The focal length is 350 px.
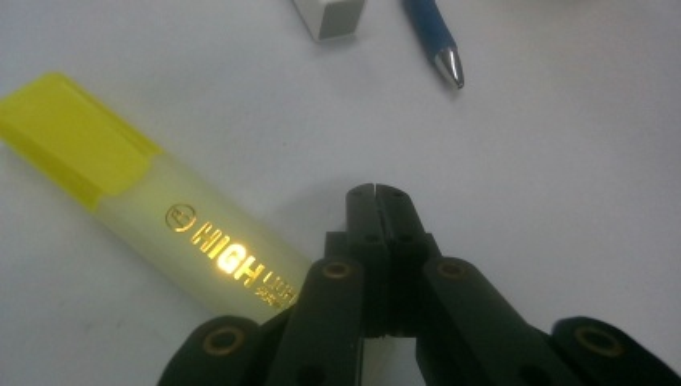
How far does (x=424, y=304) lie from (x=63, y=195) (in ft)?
0.331

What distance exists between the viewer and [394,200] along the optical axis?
0.298 feet

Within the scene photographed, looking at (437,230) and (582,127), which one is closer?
(437,230)

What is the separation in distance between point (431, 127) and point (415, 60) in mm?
33

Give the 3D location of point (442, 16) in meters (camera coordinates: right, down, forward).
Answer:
(0.044, -0.074, 0.145)

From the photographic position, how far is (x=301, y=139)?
0.120 meters

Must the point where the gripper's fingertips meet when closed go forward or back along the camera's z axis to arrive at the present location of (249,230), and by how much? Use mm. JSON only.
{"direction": "back", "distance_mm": 23}

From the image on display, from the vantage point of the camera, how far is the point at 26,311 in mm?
85

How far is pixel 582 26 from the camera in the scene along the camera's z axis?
0.592 feet

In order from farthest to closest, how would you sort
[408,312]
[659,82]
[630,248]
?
[659,82], [630,248], [408,312]

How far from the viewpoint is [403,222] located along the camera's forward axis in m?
0.082

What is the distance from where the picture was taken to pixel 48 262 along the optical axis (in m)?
0.090

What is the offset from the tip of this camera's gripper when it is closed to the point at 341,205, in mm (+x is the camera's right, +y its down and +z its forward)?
(-10, -3, 1)

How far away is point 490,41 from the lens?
0.526 ft

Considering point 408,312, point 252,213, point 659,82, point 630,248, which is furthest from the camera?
point 659,82

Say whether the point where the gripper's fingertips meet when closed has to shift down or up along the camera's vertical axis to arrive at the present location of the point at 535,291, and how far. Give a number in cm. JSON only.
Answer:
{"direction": "down", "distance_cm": 2.7}

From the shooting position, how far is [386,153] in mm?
125

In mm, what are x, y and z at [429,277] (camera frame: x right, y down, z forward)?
(18, 17, 68)

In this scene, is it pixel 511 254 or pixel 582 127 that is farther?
pixel 582 127

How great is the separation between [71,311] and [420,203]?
0.342 feet

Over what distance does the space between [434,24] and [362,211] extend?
0.098 meters

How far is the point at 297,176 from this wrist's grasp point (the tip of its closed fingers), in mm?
27

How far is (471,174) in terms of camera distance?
12.9cm

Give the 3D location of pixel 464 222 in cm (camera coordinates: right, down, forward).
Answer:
(4.4, 1.1, 12.1)

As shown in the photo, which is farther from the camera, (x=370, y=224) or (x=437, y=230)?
(x=437, y=230)

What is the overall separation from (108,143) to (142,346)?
5.3 cm
